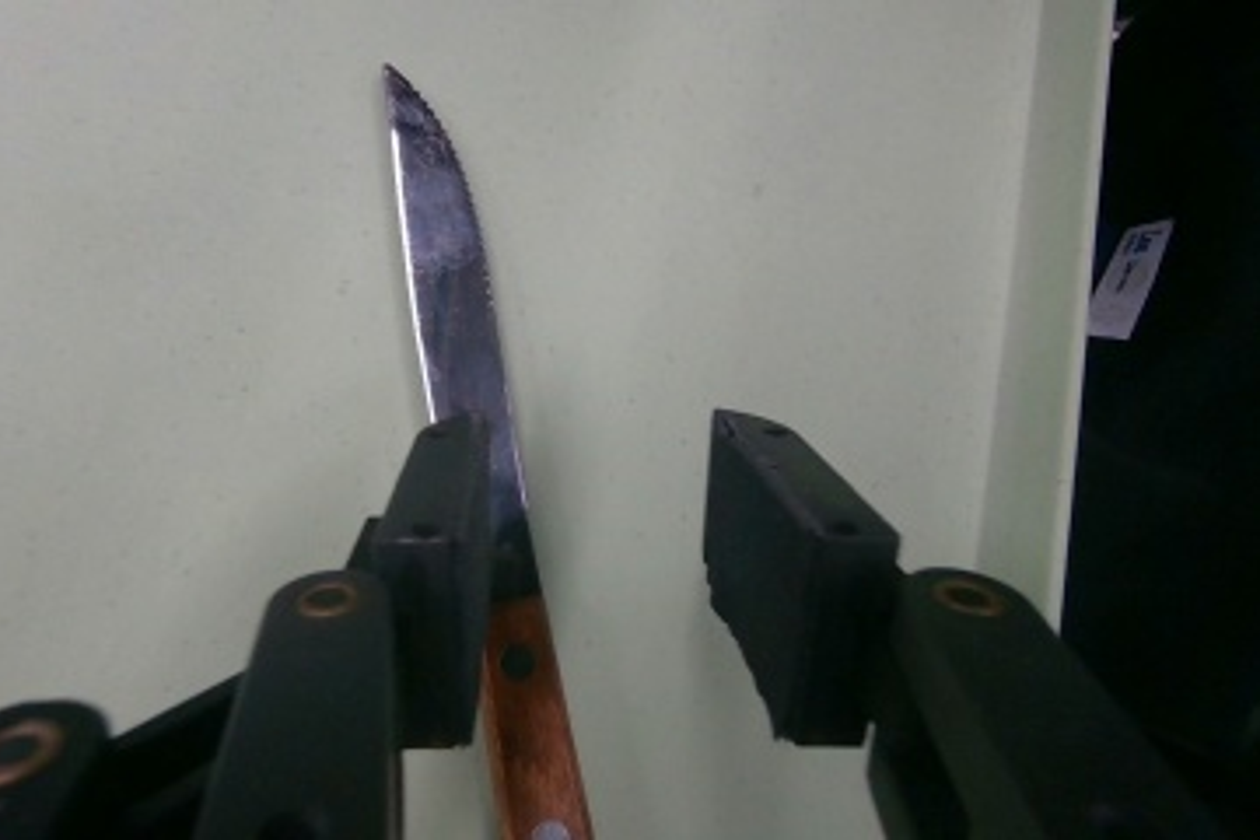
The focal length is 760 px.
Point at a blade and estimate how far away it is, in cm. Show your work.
Position in the image: (453, 313)
Edge pixels: (416, 338), (495, 325)
Apparent size = √((495 - 416)² + (338 - 325)²) = 80 px
True size ≈ 1.6 cm
Distance from the camera = focal length × true size / apparent size = 760 × 1.6 / 80 = 15.2 cm
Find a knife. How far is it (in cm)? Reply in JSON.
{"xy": [526, 719], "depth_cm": 11.0}
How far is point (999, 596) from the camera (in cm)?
6.9
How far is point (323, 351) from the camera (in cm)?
15.3
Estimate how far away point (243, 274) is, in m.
0.155
